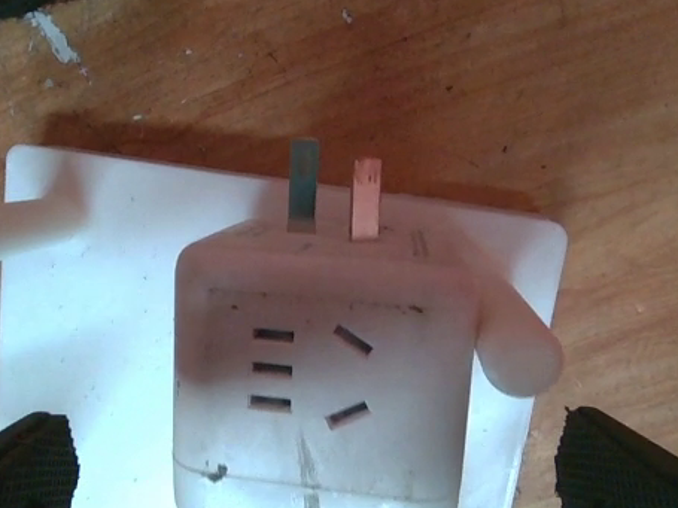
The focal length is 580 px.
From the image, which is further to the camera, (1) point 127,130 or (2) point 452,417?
(1) point 127,130

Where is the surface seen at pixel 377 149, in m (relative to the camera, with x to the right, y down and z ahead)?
(0.011, -0.030, 0.167)

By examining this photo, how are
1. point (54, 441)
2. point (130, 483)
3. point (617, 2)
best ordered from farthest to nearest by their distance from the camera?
point (130, 483) > point (617, 2) > point (54, 441)

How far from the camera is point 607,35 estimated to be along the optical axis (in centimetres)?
15.6

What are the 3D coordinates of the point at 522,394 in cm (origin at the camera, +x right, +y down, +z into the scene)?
(3.0, 2.3, 9.8)

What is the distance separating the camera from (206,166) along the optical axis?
17.3 centimetres

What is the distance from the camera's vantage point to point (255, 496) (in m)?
0.109

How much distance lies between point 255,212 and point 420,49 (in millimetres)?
65

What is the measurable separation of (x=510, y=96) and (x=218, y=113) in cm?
8.4

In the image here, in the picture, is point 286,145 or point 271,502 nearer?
point 271,502

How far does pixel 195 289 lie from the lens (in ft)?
0.337

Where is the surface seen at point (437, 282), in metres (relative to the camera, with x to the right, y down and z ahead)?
(0.017, 0.005, 0.099)

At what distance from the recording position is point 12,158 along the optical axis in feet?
0.537

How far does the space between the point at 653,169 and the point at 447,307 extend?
97 millimetres

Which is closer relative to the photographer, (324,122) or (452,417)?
(452,417)

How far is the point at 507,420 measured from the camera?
0.161m

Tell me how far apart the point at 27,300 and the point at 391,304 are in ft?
0.412

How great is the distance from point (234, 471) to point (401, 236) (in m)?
0.059

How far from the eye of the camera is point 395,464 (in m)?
0.104

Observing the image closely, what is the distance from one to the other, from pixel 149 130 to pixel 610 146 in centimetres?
13.3

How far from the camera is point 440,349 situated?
0.100 metres

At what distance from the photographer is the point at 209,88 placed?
16.9cm

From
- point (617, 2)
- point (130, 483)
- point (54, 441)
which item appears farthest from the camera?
point (130, 483)
